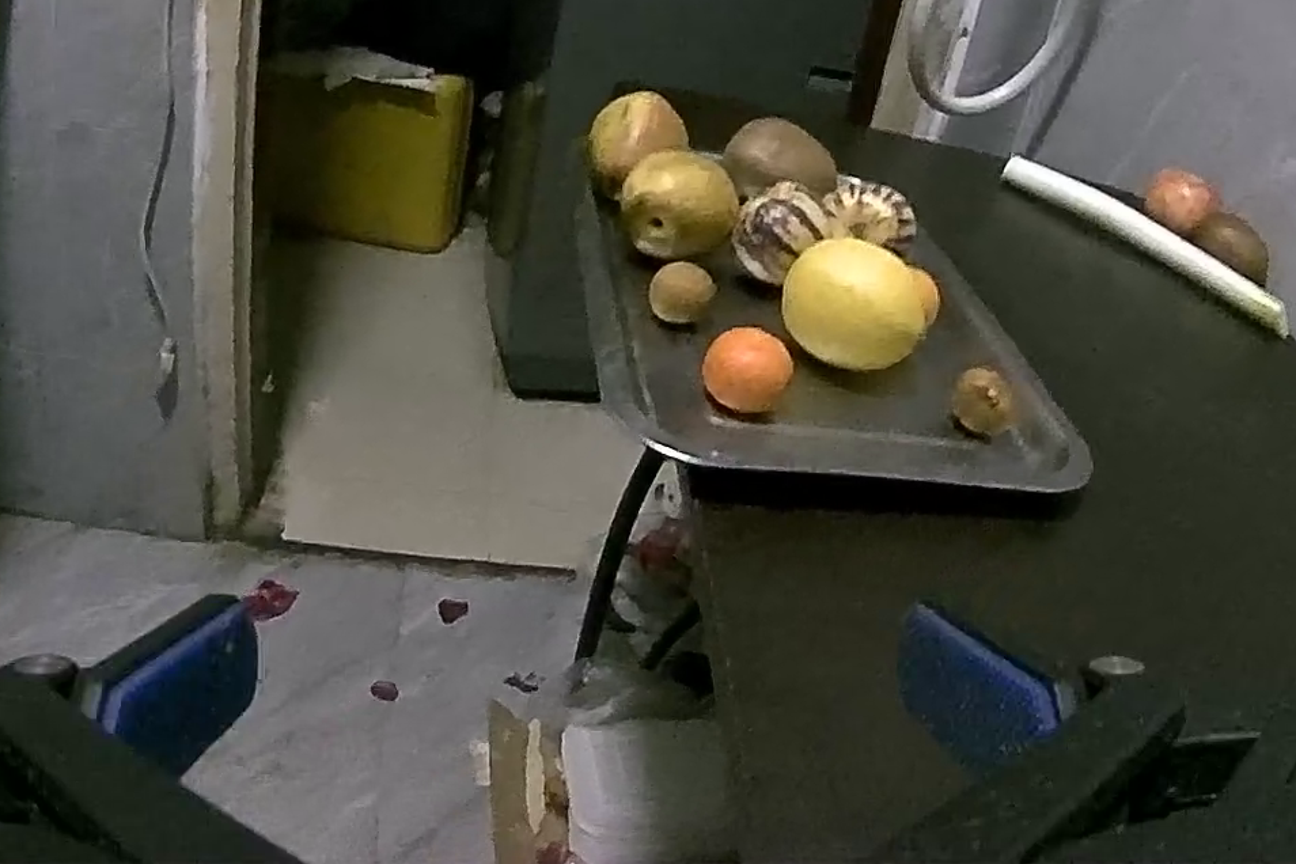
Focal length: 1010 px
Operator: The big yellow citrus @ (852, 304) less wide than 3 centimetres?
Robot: Nope.
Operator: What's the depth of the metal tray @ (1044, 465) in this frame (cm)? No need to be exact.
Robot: Roughly 38 centimetres.
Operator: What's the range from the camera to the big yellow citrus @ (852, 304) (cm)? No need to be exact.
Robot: Roughly 40 centimetres.
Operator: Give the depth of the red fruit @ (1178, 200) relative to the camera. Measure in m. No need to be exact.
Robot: Roughly 0.67 metres.
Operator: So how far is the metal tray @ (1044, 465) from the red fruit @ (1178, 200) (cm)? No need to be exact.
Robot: Roughly 42 centimetres.
